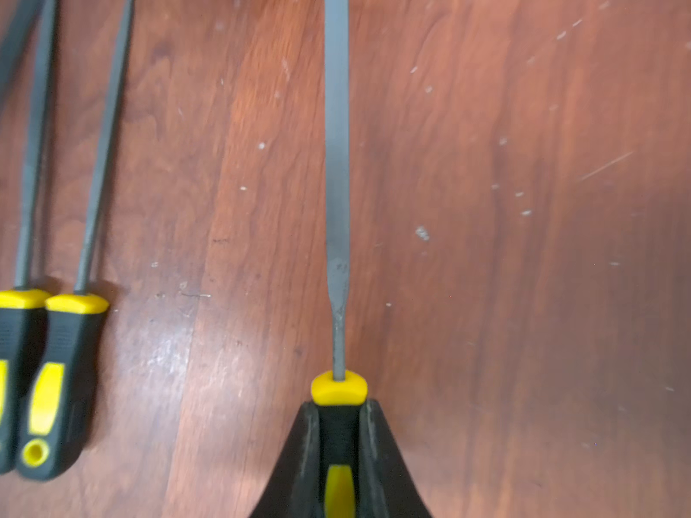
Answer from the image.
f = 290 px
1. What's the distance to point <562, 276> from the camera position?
I'd estimate 13.0 centimeters.
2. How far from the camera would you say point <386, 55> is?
Approximately 12.3 centimeters.
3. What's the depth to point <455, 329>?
Looks like 12.6 centimeters.
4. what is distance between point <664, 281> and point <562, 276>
Roughly 5.0 centimeters.
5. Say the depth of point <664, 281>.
It's about 13.4 centimeters away.
